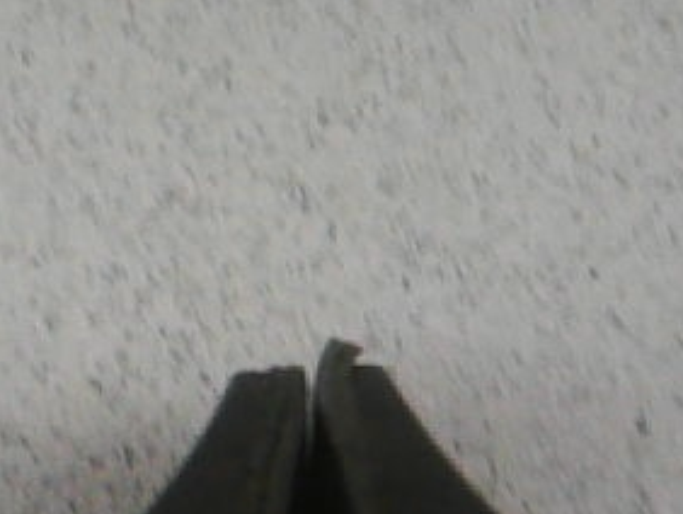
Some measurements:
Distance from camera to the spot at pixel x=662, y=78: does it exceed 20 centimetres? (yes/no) Yes
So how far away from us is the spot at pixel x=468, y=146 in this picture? About 27.3 centimetres
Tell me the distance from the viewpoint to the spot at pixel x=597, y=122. About 27.8 centimetres
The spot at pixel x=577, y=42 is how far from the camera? About 28.6 centimetres
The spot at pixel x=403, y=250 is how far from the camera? About 26.2 centimetres
